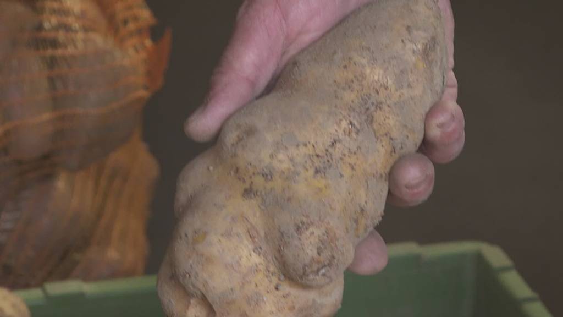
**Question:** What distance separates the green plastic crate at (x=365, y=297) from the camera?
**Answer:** 94.1 cm

